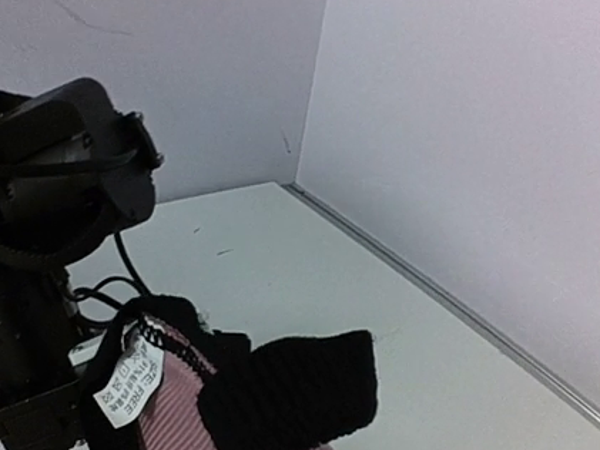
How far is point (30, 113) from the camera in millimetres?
173

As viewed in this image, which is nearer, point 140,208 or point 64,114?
point 64,114

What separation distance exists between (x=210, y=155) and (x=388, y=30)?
328mm

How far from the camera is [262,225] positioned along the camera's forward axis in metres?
0.70

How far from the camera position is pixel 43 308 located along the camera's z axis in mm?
213

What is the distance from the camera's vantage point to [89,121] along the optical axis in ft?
0.59

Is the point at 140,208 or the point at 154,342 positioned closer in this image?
the point at 154,342

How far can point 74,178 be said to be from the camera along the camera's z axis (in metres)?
0.18

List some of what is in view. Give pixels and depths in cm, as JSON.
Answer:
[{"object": "bra", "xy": [262, 415], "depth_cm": 8.4}]

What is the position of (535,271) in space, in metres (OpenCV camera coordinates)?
(0.284, 0.052, 0.545)

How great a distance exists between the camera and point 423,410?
0.44 meters

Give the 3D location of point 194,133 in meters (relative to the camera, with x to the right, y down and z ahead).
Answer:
(-0.156, -0.138, 0.712)

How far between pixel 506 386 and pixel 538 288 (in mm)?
133

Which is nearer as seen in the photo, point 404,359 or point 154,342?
point 154,342

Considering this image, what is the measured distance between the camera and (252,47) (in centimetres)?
70.2

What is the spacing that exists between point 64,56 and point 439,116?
48.0cm

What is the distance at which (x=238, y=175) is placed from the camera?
0.81 meters

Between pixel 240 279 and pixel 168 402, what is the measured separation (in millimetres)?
465
